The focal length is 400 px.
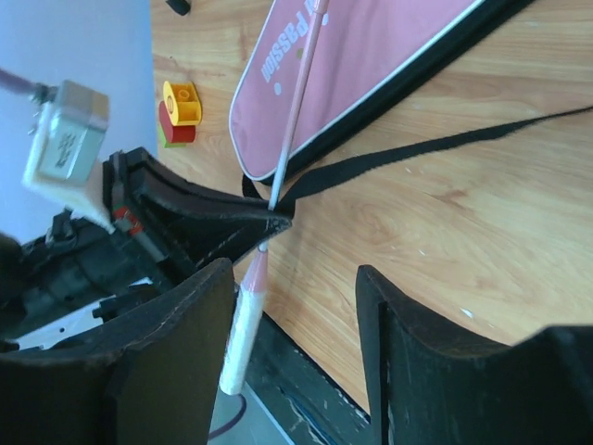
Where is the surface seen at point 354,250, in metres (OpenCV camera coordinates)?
(0.046, 0.022, 0.315)

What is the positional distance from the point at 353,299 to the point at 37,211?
59.3 cm

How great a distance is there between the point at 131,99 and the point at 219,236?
49.6 cm

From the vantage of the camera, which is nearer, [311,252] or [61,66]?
[311,252]

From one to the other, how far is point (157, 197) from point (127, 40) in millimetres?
521

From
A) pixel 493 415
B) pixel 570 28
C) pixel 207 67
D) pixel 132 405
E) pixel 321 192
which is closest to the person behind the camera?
pixel 493 415

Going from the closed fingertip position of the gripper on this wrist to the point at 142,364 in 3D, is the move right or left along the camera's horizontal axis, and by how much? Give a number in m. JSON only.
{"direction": "left", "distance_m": 0.025}

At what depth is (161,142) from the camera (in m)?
0.673

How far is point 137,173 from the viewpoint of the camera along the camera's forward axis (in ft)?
0.801

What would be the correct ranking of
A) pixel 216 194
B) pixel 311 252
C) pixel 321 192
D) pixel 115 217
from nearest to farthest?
1. pixel 115 217
2. pixel 216 194
3. pixel 321 192
4. pixel 311 252

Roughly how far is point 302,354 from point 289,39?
0.295m

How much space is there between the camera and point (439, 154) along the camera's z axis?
0.773 feet

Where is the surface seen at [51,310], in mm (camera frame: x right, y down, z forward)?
(-158, 57, 260)

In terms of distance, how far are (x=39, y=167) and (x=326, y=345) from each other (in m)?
0.269

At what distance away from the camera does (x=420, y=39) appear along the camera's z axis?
0.219 metres

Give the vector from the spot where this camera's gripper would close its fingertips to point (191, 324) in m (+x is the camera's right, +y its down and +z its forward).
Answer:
(-0.024, 0.007, -0.054)

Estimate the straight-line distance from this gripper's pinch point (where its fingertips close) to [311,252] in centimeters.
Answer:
21.6

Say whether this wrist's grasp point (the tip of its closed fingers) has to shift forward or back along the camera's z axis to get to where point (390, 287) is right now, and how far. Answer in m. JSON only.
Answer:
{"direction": "back", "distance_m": 0.038}

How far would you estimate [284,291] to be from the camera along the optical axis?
0.414 m

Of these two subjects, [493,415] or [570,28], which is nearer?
[493,415]

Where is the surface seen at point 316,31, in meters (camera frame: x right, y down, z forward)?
(0.014, -0.135, 0.280)

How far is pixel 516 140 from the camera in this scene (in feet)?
0.647

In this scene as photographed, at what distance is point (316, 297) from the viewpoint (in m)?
0.368

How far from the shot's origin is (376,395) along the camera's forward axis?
3.88 inches

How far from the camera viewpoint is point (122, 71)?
654 millimetres

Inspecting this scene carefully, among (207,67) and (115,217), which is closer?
(115,217)

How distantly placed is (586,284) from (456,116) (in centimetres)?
10.8
